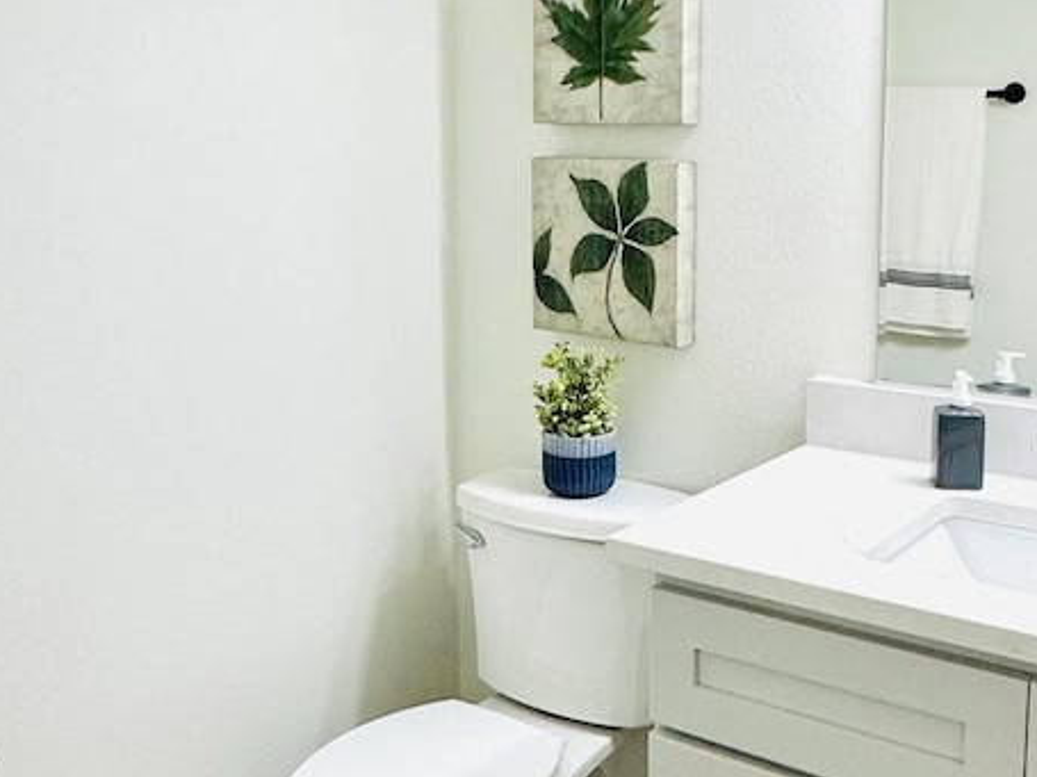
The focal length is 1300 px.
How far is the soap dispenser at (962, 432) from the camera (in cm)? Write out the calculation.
Opposite edges: (959, 371), (959, 491)
Real size ≈ 16.9 cm
Size in the image = 491 - 371 = 120 px
Distance = focal length × real size / size in the image = 1300 × 16.9 / 120 = 183.1 cm
